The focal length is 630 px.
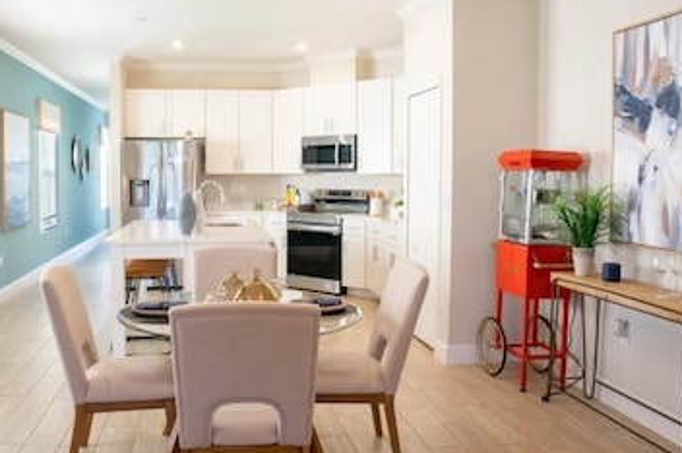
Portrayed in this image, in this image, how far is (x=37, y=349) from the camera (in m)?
4.50

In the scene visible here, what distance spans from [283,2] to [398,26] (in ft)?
4.29

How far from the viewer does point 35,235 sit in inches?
289

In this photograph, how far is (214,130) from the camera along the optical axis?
712 cm

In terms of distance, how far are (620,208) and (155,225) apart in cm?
352

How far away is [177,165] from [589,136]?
449cm

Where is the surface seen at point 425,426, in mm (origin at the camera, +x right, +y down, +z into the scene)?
(425, 1047, 3393)

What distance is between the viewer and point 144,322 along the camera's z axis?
100 inches

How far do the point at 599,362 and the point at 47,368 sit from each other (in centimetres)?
349

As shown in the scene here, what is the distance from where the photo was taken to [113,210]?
683cm

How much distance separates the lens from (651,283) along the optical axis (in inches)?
136

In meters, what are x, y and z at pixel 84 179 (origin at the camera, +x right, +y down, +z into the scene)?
(-4.45, -0.82, 10.34)

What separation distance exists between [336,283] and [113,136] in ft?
9.81

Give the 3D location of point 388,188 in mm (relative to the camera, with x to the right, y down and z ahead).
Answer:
(486, -418, 6852)

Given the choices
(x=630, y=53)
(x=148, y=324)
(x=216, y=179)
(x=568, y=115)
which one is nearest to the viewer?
(x=148, y=324)

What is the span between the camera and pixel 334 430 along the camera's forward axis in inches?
130

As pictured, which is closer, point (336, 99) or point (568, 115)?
point (568, 115)

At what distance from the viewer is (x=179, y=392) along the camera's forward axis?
2.10m

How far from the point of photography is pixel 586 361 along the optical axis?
399 centimetres

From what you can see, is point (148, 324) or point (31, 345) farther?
point (31, 345)

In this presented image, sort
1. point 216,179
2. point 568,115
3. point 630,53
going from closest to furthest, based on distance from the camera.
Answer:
point 630,53, point 568,115, point 216,179

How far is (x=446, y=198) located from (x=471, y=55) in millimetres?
984

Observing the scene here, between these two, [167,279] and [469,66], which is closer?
[469,66]
